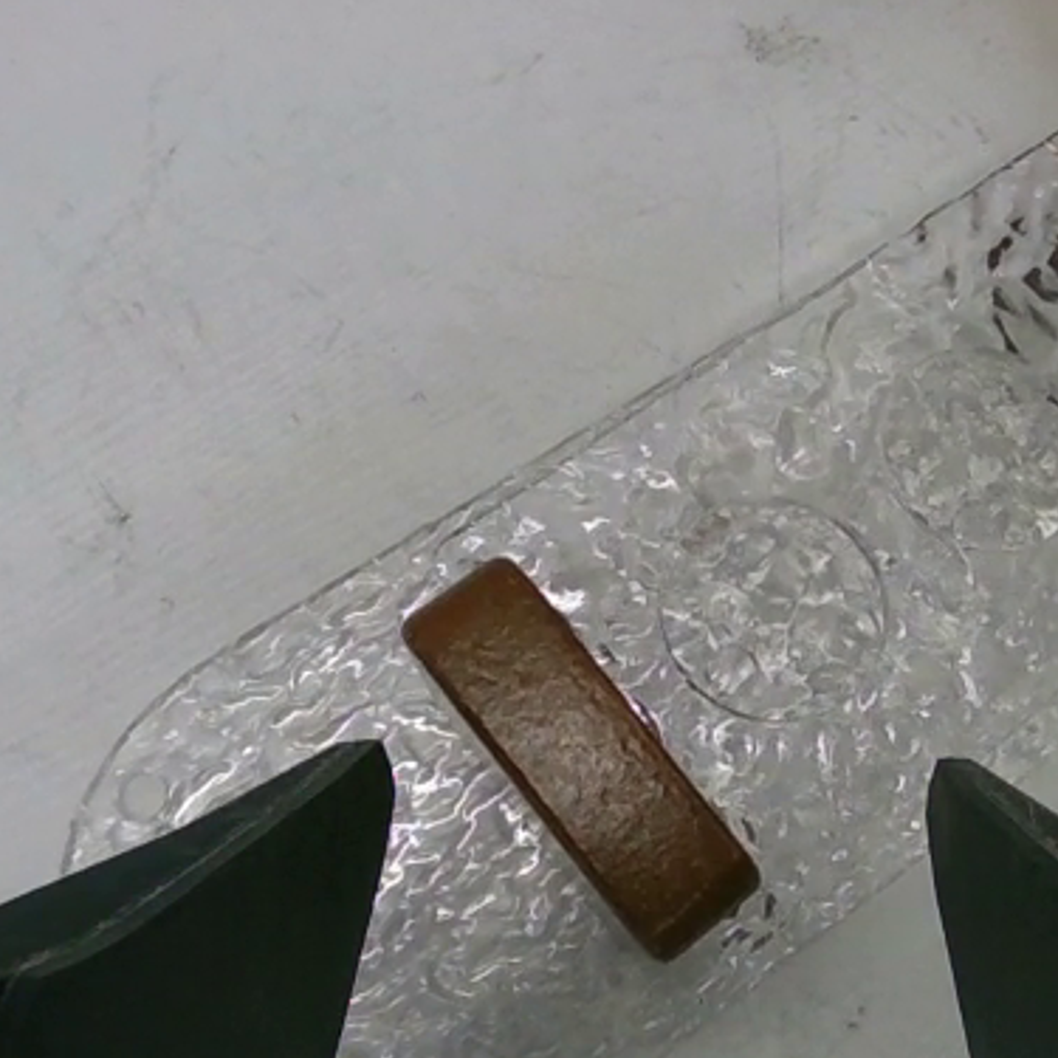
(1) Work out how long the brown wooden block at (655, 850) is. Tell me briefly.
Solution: The object referred to as the brown wooden block at (655, 850) is roughly 5.8 centimeters long.
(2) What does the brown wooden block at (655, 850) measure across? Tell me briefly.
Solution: The brown wooden block at (655, 850) is roughly 1.9 centimeters across.
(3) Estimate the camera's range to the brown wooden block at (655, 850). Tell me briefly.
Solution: The brown wooden block at (655, 850) is at a depth of 14.8 centimeters.
